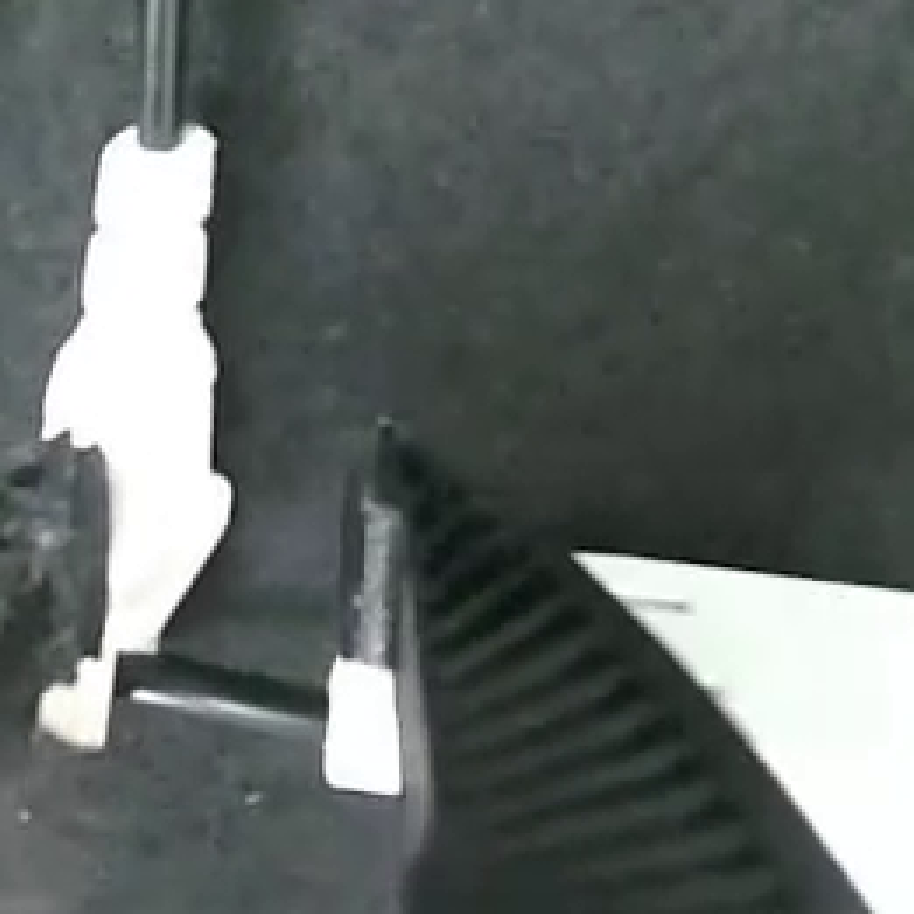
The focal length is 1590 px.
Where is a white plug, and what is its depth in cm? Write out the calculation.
Pixel: (131, 379)
Edges: (136, 134), (136, 649)
Size in the image = 649 − 134 = 515 px
Actual size ≈ 4.3 cm
Depth = focal length × actual size ÷ size in the image = 1590 × 4.3 ÷ 515 = 13.3 cm
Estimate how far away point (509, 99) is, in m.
0.123
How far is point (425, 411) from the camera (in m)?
0.135
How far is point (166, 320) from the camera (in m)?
0.126
